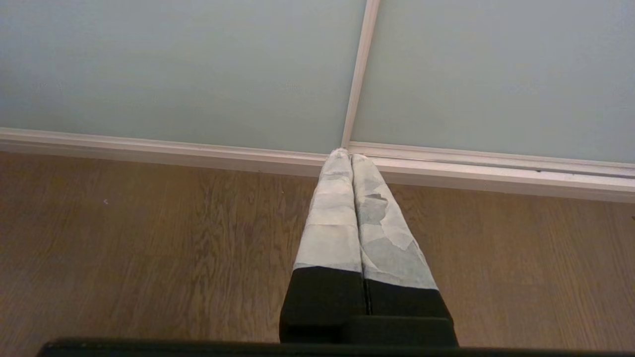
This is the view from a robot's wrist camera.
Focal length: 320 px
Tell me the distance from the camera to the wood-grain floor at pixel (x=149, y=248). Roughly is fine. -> 27 inches
